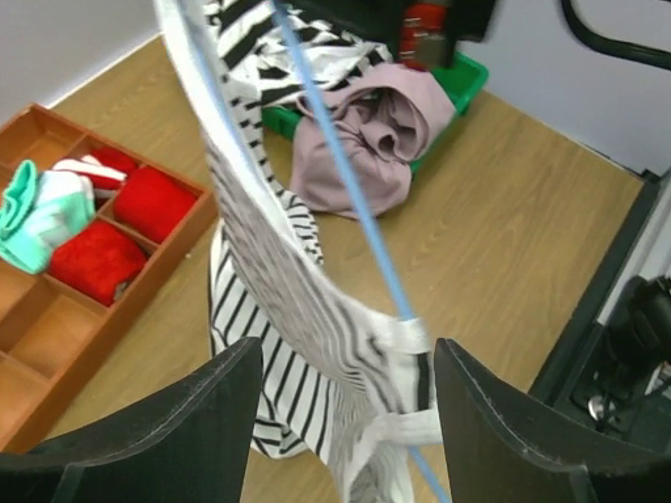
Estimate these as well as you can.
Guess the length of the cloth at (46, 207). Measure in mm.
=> 111 mm
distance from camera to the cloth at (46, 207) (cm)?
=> 52.2 cm
